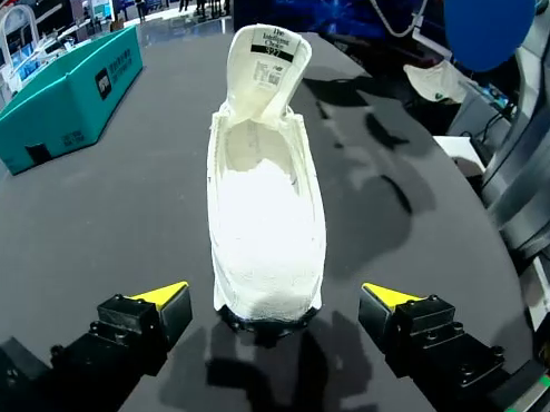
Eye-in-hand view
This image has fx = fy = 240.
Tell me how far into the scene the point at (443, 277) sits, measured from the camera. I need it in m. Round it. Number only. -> 0.21
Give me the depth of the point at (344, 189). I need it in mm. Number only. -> 273
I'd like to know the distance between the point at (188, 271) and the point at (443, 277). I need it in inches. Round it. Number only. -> 11
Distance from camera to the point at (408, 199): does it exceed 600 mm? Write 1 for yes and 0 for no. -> 0
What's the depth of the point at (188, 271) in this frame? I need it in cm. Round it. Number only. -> 21
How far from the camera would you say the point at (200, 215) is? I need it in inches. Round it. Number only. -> 10
